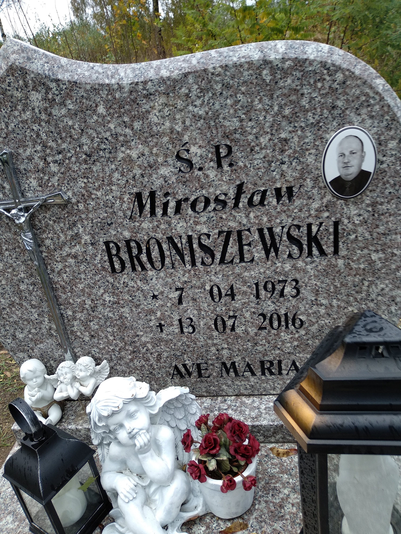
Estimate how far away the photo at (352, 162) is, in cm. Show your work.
Edge pixels: (349, 125), (349, 198)
Actual span ~ 12.4 cm
Apparent span = 198 - 125 = 73 px
Focal length ~ 400 px
Depth = focal length * actual span / apparent span = 400 * 12.4 / 73 = 67.9 cm
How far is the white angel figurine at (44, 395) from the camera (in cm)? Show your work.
Edge pixels: (24, 362), (56, 423)
Actual span ~ 15.1 cm
Apparent span = sqrt((56 - 24)**2 + (423 - 362)**2) = 69 px
Depth = focal length * actual span / apparent span = 400 * 15.1 / 69 = 87.5 cm
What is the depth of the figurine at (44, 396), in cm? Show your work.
Edge pixels: (23, 362), (56, 423)
Actual span ~ 15.1 cm
Apparent span = sqrt((56 - 23)**2 + (423 - 362)**2) = 69 px
Depth = focal length * actual span / apparent span = 400 * 15.1 / 69 = 87.5 cm
